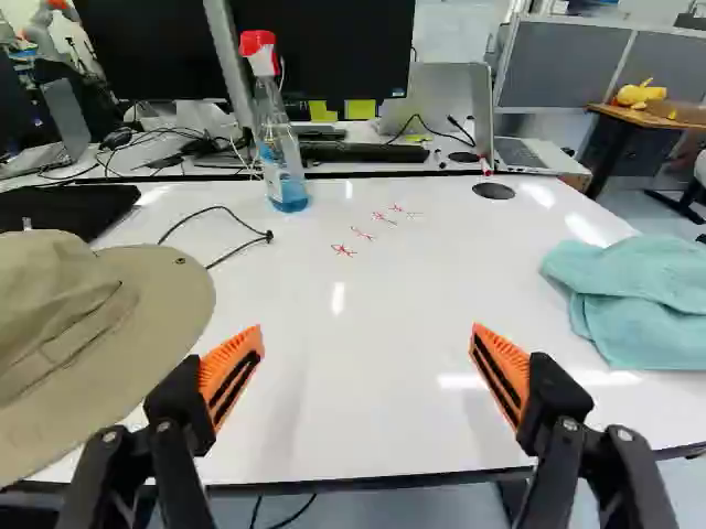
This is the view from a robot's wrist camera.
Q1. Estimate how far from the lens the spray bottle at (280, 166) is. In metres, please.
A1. 0.430 m

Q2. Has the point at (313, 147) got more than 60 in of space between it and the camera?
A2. No

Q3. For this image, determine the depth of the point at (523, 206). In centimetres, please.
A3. 53.5 cm

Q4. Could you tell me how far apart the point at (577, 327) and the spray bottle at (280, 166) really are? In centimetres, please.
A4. 46.4 cm

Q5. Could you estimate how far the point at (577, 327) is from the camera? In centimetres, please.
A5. 29.4 cm

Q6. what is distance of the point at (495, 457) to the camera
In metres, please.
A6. 0.201 m

